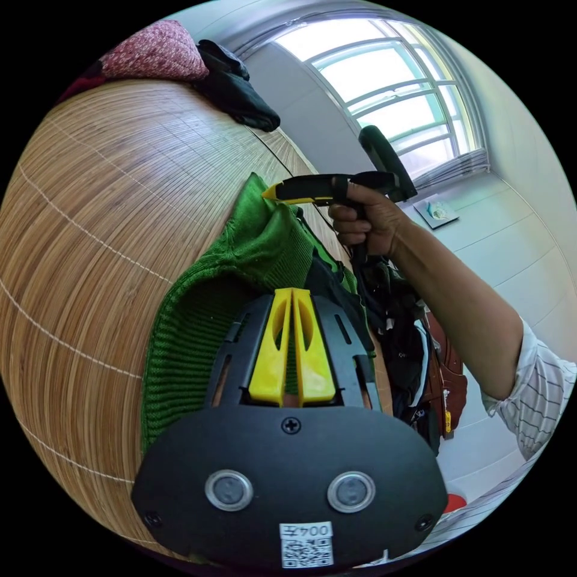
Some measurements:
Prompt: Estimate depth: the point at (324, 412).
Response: Looks like 2.0 inches.

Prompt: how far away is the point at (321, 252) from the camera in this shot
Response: About 18.6 inches from the camera.

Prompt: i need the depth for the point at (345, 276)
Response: That's 22.6 inches.

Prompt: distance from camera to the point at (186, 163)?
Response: Estimated at 8.3 inches.

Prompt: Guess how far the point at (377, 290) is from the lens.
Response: Roughly 31.8 inches.

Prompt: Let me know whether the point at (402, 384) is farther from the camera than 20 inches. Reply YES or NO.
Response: YES

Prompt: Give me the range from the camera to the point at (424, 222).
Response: Depth: 80.4 inches.

